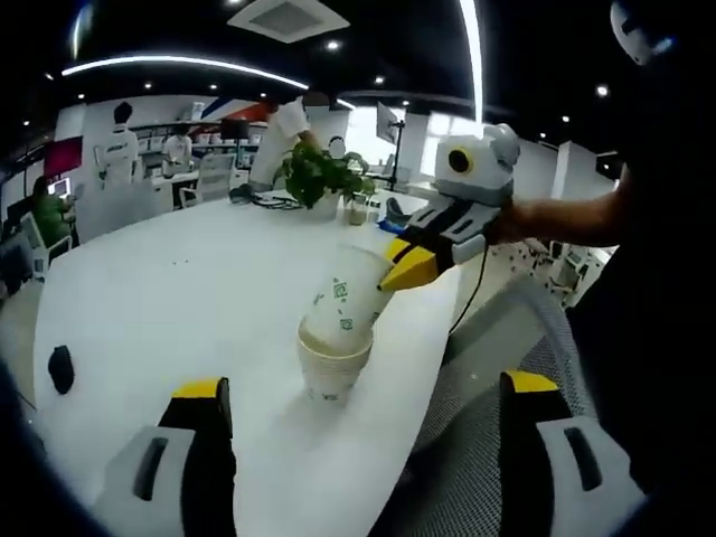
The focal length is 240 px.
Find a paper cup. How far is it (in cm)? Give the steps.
Pixel: (349, 302)
Opposite edges: (321, 288), (378, 315)
Apparent span = √((378 − 321)² + (315 − 288)²) = 63 px
Real span ≈ 5.4 cm
Distance from the camera = focal length × real span ÷ apparent span = 240 × 5.4 ÷ 63 = 20.6 cm
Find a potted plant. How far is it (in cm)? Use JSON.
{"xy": [317, 178], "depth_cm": 79.2}
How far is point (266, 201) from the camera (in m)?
1.09
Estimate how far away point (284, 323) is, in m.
0.36
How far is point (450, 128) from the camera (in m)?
4.75
